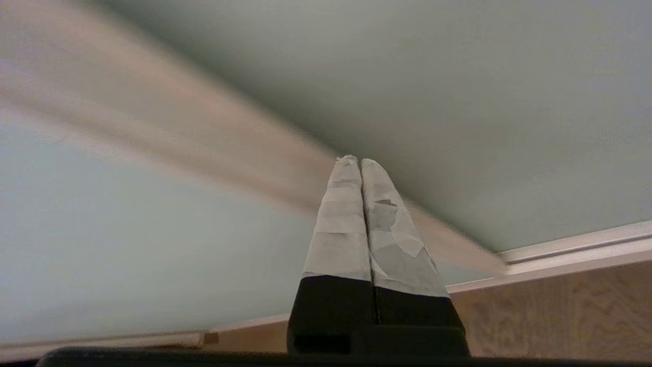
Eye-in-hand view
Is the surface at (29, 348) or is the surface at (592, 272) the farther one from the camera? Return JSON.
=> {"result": "surface at (29, 348)"}
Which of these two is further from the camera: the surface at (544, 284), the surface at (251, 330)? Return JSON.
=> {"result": "surface at (251, 330)"}
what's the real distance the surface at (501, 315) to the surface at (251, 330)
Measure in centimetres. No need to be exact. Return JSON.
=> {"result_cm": 70}
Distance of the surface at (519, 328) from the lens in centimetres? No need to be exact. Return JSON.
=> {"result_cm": 65}
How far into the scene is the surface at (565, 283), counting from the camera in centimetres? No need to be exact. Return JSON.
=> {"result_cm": 63}
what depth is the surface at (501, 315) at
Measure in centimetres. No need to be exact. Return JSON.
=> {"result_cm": 68}
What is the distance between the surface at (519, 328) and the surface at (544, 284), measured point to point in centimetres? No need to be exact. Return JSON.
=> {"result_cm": 10}
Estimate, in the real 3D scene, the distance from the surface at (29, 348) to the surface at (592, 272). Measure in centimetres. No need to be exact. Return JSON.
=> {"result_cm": 120}
